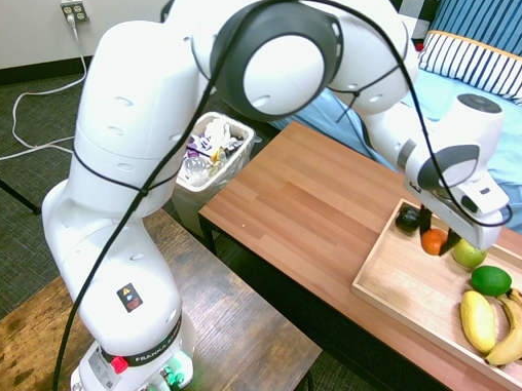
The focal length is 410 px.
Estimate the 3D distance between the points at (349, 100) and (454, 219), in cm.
40.4
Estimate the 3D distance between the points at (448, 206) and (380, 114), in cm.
23.0
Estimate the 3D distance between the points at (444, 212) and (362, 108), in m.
0.388
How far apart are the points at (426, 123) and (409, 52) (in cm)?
22.5
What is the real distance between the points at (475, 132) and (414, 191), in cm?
23.1
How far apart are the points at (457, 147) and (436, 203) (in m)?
0.205
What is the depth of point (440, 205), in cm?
75.8
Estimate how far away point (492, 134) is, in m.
0.625
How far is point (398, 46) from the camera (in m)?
0.448
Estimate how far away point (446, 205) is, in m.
0.743
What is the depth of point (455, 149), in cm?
59.5
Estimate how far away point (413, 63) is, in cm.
45.4
